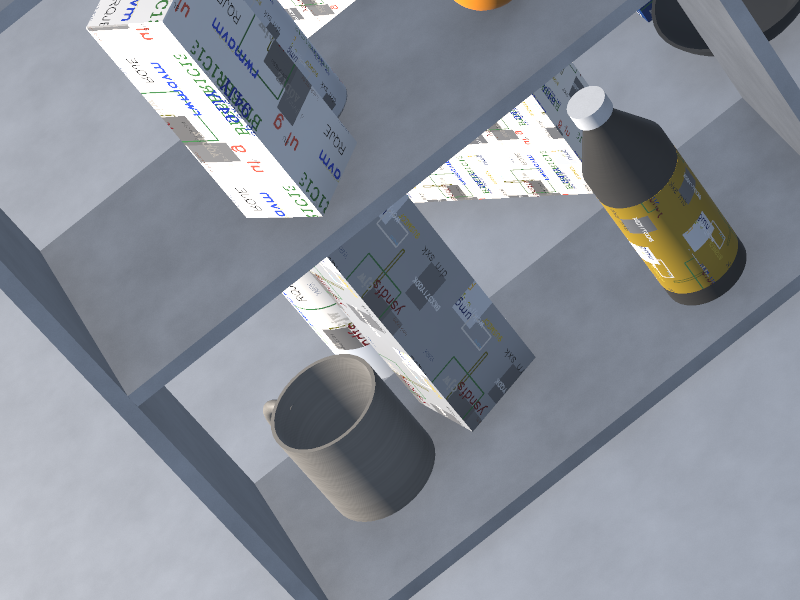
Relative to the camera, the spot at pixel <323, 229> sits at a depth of 7.5 ft.
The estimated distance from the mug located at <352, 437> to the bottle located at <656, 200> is 0.9 ft.
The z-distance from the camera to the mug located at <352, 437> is 8.1 ft.
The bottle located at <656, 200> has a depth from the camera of 7.9 ft.
